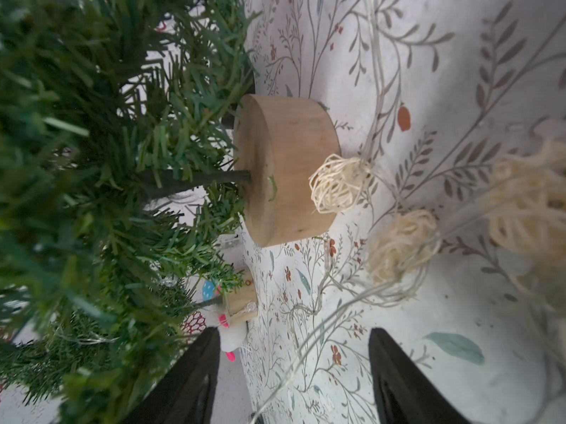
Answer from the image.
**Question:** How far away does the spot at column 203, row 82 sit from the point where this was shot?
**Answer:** Looks like 13 cm.

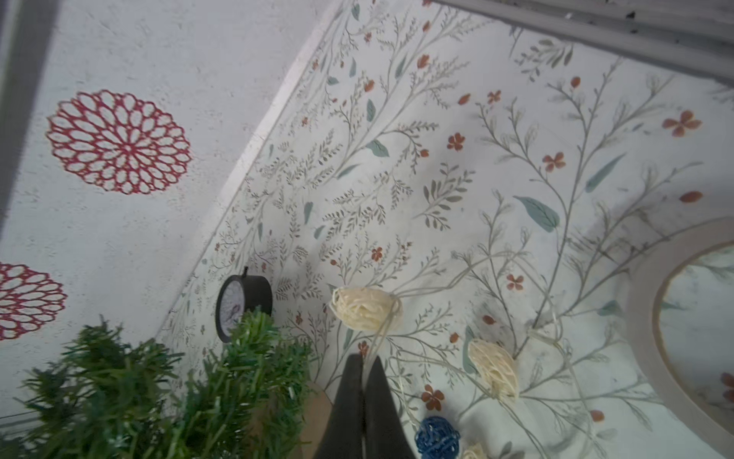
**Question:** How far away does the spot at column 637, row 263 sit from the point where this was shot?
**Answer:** Looks like 15 cm.

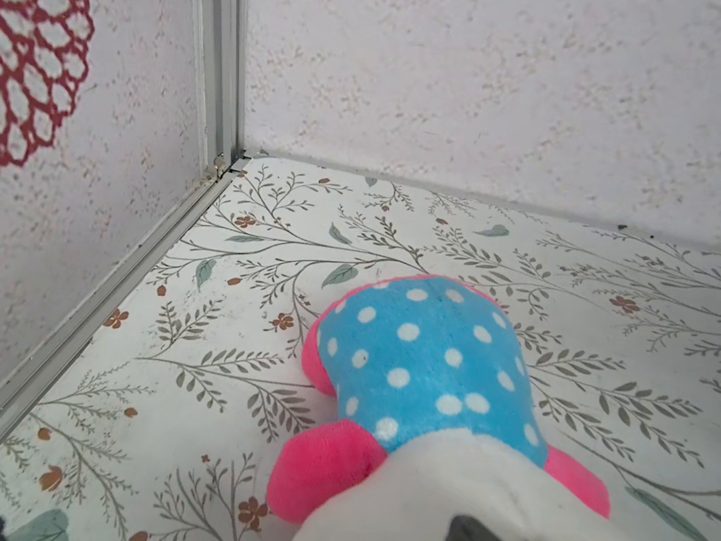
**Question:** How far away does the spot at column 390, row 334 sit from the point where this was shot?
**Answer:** Looks like 20 cm.

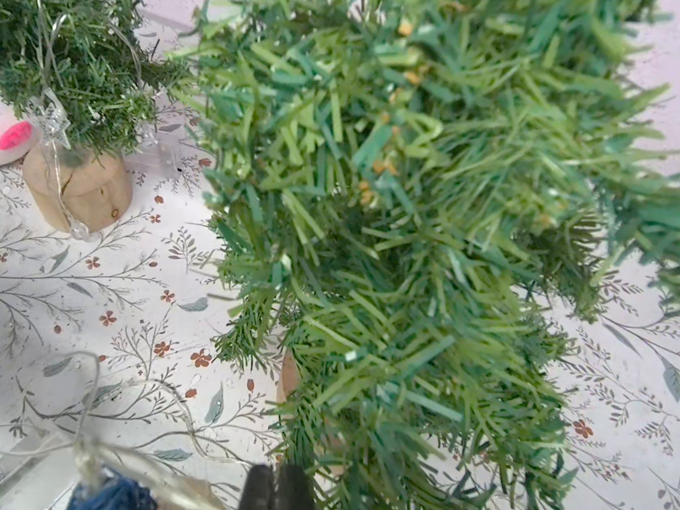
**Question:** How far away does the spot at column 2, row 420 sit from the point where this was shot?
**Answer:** Looks like 28 cm.

